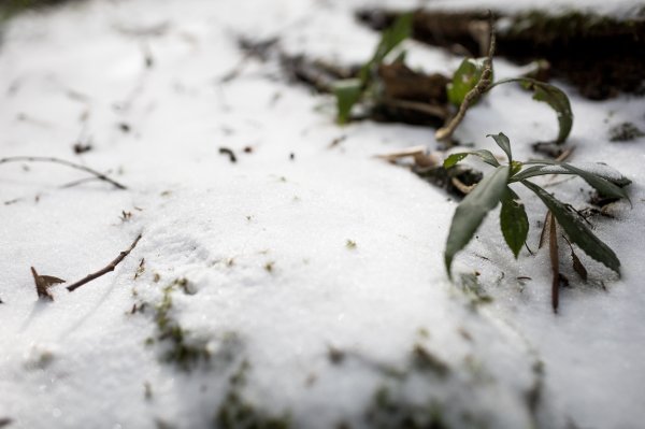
The narrow pointed leaf @ [562, 170] sits 29.4 cm from the camera.
Of the twig @ [473, 91] and the green leaf @ [585, 172], the more distant from the viewpoint is the twig.
The curved stick @ [104, 269] has a depth from the camera of 28.0 cm.
